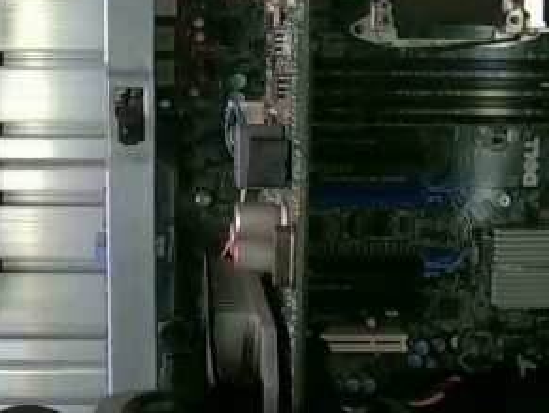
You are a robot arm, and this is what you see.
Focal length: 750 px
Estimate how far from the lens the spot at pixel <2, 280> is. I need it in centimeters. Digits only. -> 42.2
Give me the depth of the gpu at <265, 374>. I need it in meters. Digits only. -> 0.125
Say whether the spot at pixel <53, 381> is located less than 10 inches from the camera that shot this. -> no
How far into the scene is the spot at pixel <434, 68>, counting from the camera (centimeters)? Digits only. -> 40.3
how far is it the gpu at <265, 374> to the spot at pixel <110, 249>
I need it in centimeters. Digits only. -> 14.1
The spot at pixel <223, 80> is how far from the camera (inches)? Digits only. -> 15.5
